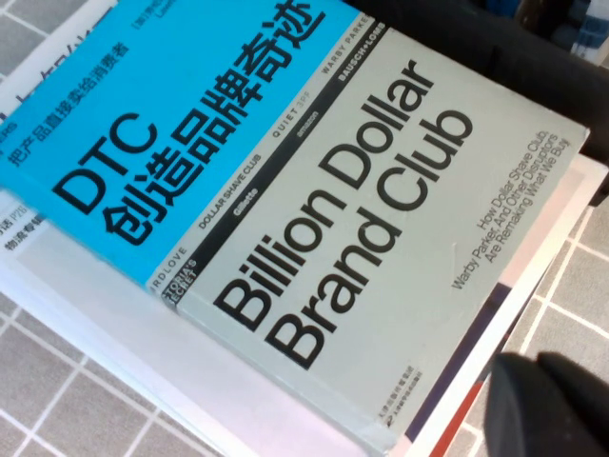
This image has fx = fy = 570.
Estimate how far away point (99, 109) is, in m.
0.284
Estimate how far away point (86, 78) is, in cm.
29.0
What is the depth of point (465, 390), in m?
0.258
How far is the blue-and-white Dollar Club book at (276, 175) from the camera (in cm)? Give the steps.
Physical size ≈ 23.3 cm
Opposite edges: (70, 57), (487, 295)
Apparent size = √((487 - 70)² + (295 - 57)²) = 480 px
Distance = focal length · physical size / apparent size = 570 · 23.3 / 480 = 27.7 cm
